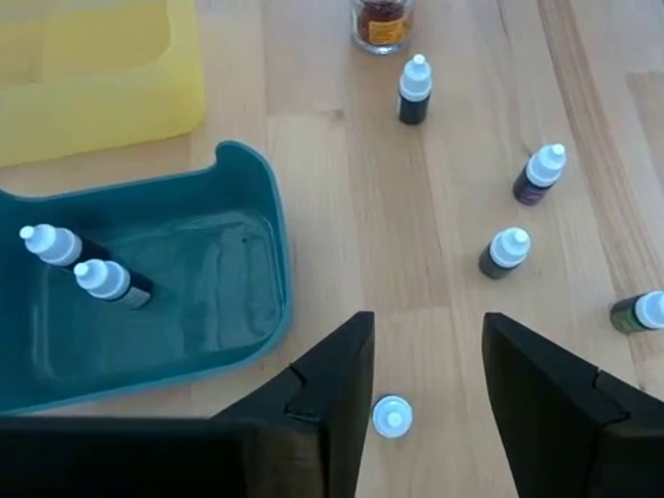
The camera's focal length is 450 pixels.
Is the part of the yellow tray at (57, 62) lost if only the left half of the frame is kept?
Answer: no
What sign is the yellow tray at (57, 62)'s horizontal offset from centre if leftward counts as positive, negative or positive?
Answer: positive
